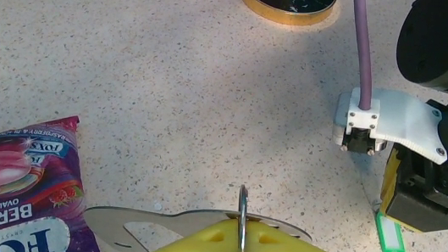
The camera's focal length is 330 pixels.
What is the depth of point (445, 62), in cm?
15.8
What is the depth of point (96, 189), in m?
0.31
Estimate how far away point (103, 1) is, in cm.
46.3
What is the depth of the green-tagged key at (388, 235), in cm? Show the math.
Real span ~ 2.4 cm
Endpoints: (378, 238), (402, 233)
Span in the image = sqrt((402 - 378)**2 + (238 - 233)**2) = 25 px
Distance from the camera = focal length * real span / span in the image = 330 * 2.4 / 25 = 31.7 cm
